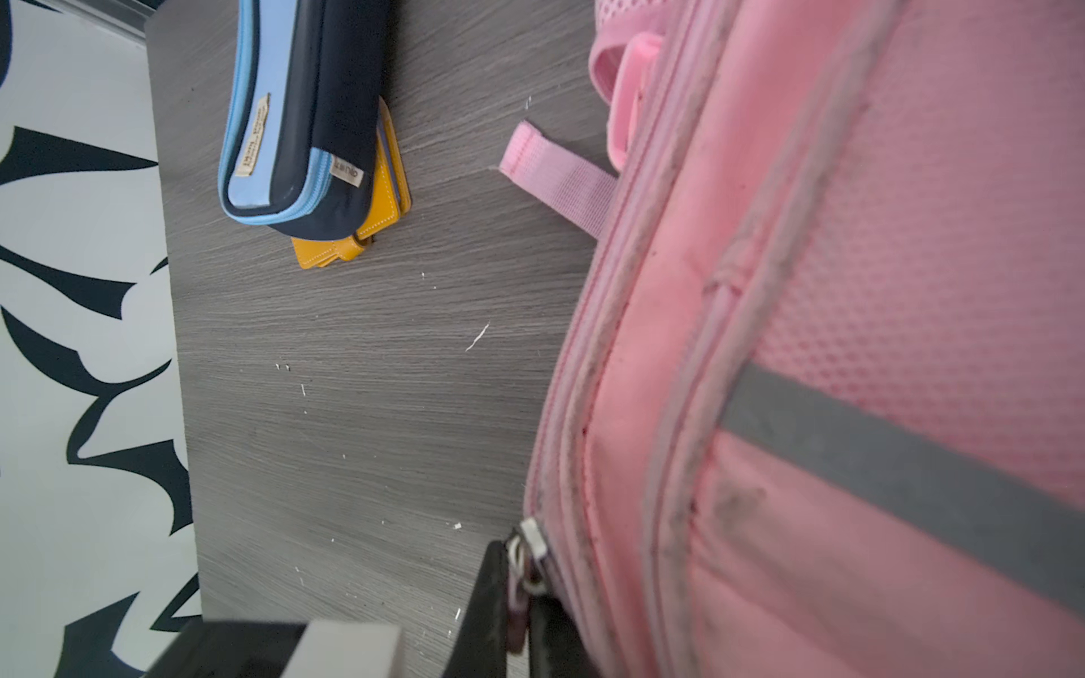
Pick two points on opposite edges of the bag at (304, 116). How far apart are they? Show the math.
Actual span: about 9.0 cm
Endpoints: (229, 110), (377, 122)
Span in pixels = sqrt((377 - 229)^2 + (122 - 110)^2) = 148 px
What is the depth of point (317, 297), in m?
0.30
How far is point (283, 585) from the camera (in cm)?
36.0
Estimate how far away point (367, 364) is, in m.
0.28
